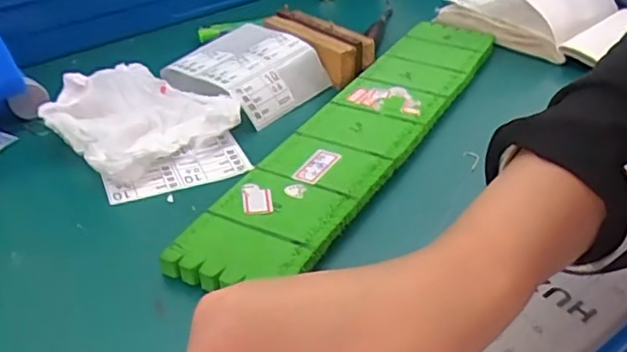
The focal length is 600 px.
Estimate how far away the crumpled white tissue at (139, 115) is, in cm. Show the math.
Edge pixels: (38, 115), (241, 115)
Actual size ≈ 13.2 cm
Apparent size = 241 - 38 = 203 px
Distance from the camera = focal length * actual size / apparent size = 600 * 13.2 / 203 = 39.0 cm
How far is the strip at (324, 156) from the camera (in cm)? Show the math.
Edge pixels: (202, 289), (487, 34)
Actual size ≈ 25.0 cm
Apparent size = sqrt((487 - 202)^2 + (289 - 34)^2) = 382 px
Distance from the camera = focal length * actual size / apparent size = 600 * 25.0 / 382 = 39.3 cm
